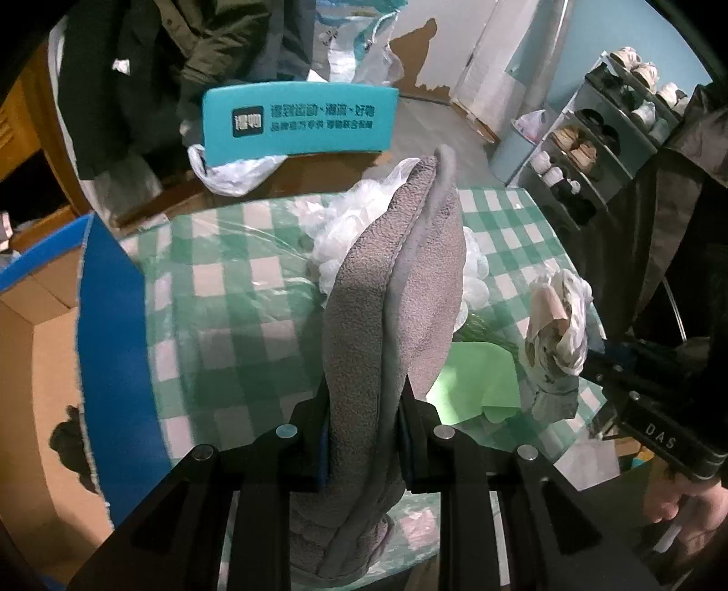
light green sheet position in the image: (478, 382)
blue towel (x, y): not found
the green checked table at (227, 309) depth estimate: 23.4 cm
pixel of the folded grey towel: (401, 291)
pixel of the teal box: (296, 122)
